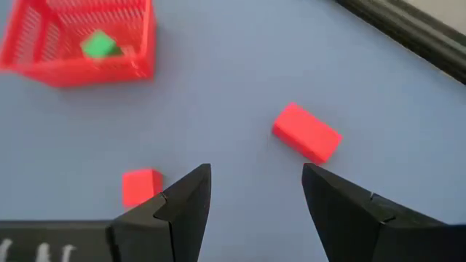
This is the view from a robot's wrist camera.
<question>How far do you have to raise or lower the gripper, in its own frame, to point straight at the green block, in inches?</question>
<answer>up by 2.1 inches</answer>
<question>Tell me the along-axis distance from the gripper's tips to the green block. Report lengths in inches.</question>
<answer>7.3 inches</answer>
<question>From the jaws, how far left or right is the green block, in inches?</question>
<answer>left by 6.4 inches</answer>
